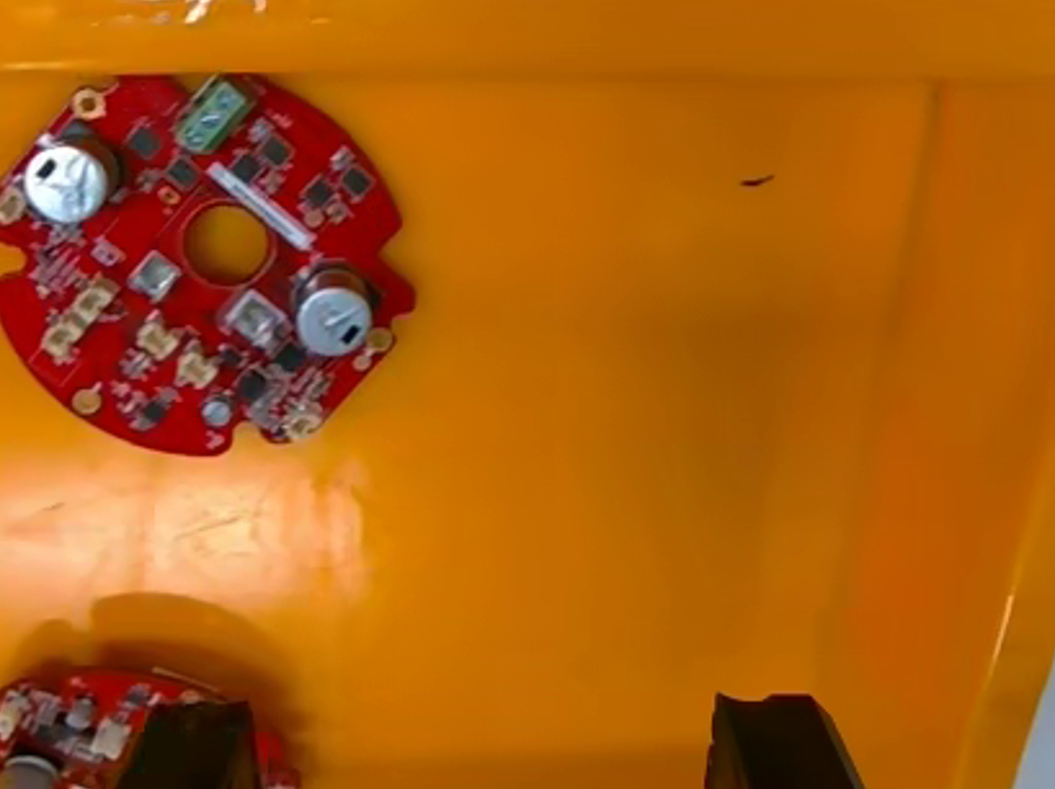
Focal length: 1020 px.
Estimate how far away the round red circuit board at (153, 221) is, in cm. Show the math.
Actual size ≈ 9.2 cm
Edge pixels: (50, 125), (345, 399)
Apparent size = √((345 − 50)² + (399 − 125)²) = 403 px
Distance from the camera = focal length × actual size ÷ apparent size = 1020 × 9.2 ÷ 403 = 23.3 cm
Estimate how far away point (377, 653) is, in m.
0.294
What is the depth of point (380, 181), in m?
0.236
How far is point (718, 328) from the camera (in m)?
0.259
